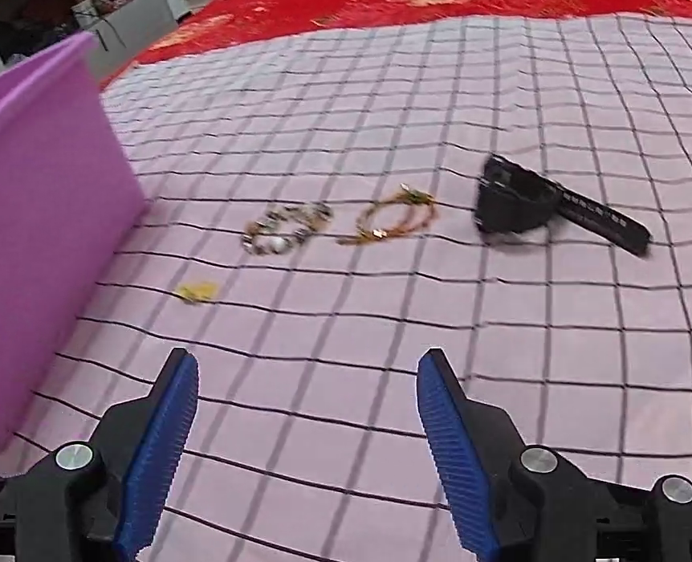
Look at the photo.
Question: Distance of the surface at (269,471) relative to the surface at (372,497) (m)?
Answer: Somewhere around 0.061 meters.

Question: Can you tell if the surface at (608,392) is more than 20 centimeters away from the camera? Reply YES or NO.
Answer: YES

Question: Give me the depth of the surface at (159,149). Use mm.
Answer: 558 millimeters, roughly.

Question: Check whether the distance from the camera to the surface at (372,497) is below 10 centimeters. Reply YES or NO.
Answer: NO

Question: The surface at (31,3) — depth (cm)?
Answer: 171.5 centimeters from the camera.

